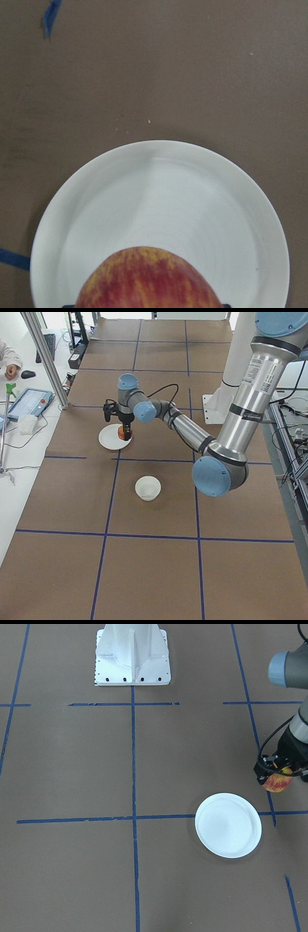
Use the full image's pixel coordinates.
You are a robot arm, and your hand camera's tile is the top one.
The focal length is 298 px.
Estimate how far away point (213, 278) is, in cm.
23.1
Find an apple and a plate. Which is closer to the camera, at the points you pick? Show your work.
Apple: at (147, 279), depth ≈ 14.5 cm
Plate: at (175, 193), depth ≈ 23.6 cm
Comparison: 14.5 < 23.6
Closer: apple
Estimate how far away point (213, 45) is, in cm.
25.4
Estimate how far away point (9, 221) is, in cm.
23.0
